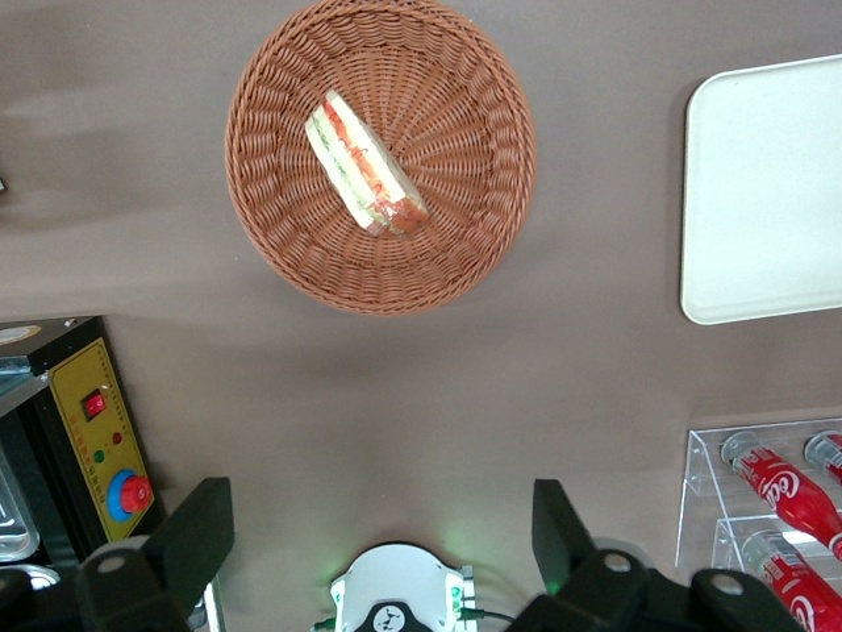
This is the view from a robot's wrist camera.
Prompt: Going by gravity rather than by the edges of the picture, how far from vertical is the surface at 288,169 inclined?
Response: about 87 deg

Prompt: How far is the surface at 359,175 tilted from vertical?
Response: about 45 deg

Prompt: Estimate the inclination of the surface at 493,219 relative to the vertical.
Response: about 28 deg

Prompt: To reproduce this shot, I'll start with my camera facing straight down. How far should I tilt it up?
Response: about 20 deg

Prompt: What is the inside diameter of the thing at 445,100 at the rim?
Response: about 27.4 cm

